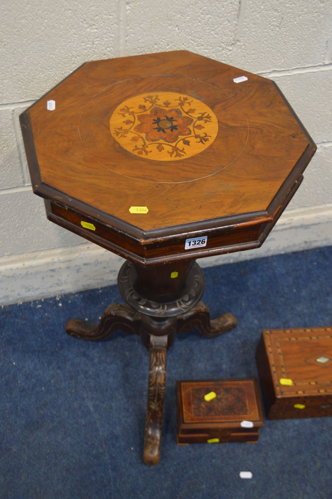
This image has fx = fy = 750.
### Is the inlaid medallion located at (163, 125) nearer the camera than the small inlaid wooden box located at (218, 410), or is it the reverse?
the inlaid medallion

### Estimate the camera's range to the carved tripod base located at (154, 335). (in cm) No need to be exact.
156 cm

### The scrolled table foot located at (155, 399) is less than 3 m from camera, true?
yes

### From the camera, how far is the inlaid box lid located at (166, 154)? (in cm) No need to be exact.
119 cm

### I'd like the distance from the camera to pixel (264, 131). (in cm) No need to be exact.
123 cm

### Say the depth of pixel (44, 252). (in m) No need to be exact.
1.71 m

